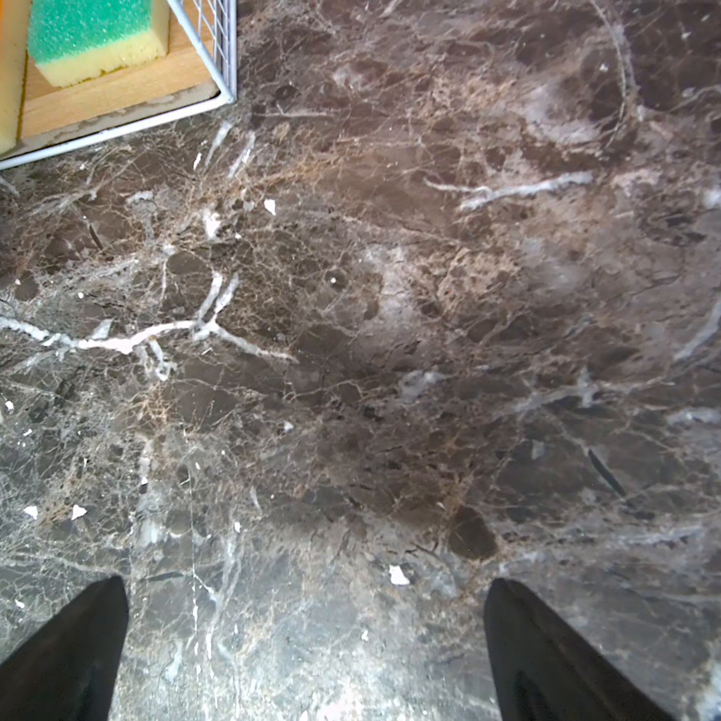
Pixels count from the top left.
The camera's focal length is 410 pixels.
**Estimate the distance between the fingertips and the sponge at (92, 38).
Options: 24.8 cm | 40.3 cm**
24.8 cm

